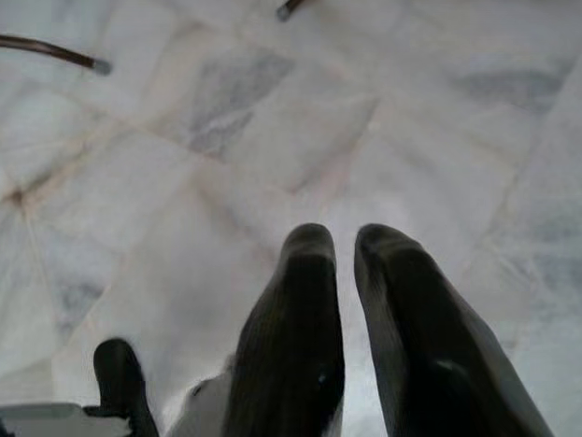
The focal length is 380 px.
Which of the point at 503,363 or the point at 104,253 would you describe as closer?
the point at 503,363

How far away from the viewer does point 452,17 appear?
0.821 m

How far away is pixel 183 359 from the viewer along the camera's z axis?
65.5 cm

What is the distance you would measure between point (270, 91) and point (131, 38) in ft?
1.143

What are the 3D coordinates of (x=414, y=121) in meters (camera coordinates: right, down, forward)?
(0.234, -0.183, 0.710)

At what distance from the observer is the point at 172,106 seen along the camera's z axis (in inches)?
29.52

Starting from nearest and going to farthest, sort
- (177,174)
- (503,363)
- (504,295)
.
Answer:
(503,363) → (504,295) → (177,174)

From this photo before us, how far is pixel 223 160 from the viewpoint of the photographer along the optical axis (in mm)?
716

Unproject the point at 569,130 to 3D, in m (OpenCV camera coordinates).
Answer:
(0.517, -0.164, 0.693)

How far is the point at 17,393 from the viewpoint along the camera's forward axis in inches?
26.35

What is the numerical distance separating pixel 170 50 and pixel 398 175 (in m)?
0.539

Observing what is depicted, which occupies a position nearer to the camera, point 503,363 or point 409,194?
point 503,363

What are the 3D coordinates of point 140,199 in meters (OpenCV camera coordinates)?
(-0.286, -0.036, 0.714)

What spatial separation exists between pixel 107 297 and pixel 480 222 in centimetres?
68.1

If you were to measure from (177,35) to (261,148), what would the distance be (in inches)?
13.13

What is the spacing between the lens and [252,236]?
685mm

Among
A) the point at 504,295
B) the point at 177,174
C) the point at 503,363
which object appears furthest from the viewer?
the point at 177,174

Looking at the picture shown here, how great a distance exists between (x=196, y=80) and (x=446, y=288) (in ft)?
2.566

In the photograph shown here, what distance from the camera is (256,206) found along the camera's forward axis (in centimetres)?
69.4

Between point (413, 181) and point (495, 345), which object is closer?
point (495, 345)

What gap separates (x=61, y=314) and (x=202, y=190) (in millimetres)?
340

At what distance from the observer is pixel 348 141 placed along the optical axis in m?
0.705

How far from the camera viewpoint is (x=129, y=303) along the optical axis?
0.679m
